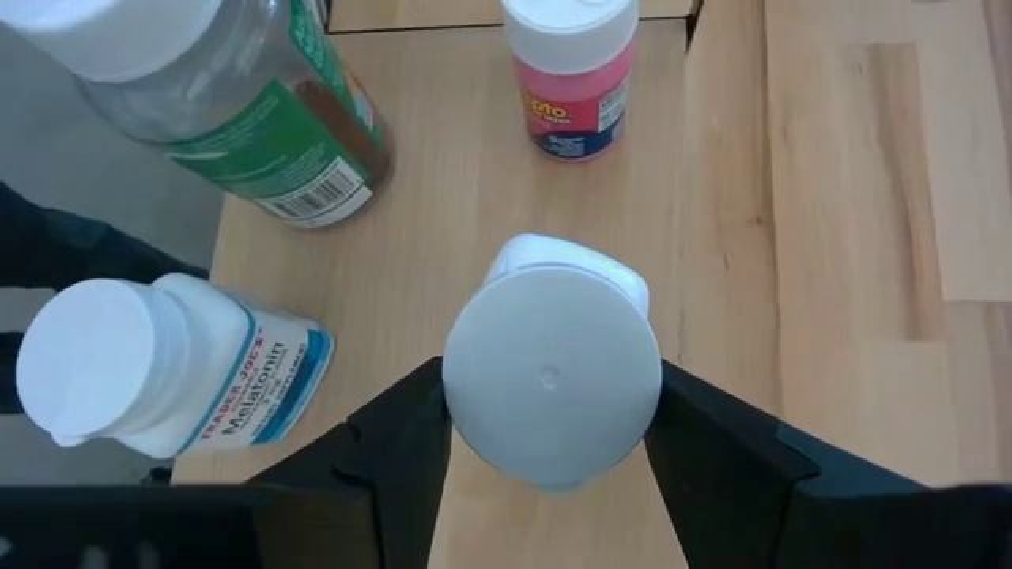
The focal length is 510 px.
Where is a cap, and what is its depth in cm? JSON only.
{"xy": [566, 33], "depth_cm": 13.2}
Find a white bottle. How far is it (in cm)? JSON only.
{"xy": [163, 369], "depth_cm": 12.7}
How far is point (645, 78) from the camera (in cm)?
20.6
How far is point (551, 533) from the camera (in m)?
0.177
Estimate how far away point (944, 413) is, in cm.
29.4
